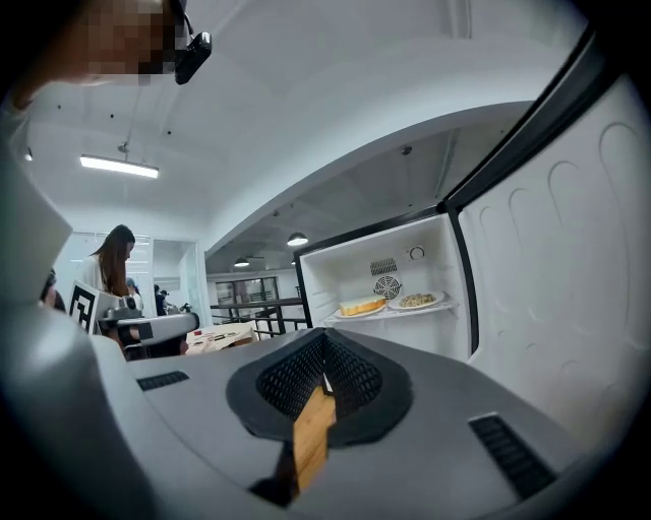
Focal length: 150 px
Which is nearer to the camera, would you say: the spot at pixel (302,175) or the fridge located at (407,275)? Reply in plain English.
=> Of the spot at pixel (302,175) and the fridge located at (407,275), the shallower in depth is the fridge located at (407,275).
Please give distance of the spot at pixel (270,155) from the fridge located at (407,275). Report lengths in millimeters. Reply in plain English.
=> The distance of the spot at pixel (270,155) from the fridge located at (407,275) is about 2203 mm.
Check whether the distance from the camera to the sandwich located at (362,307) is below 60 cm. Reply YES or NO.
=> YES
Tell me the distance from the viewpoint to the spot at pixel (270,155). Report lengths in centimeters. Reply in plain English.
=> Looking through the camera, the spot at pixel (270,155) is about 180.9 cm away.
